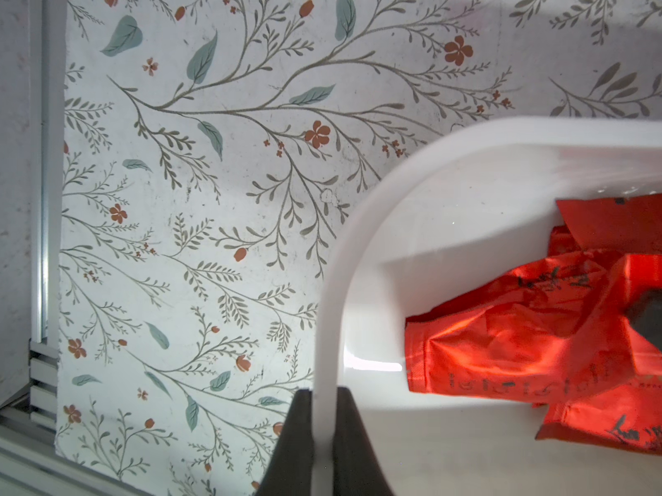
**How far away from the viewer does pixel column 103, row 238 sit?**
approximately 0.225 meters

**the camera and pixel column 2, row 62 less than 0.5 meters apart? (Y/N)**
Y

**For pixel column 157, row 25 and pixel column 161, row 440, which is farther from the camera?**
pixel column 161, row 440

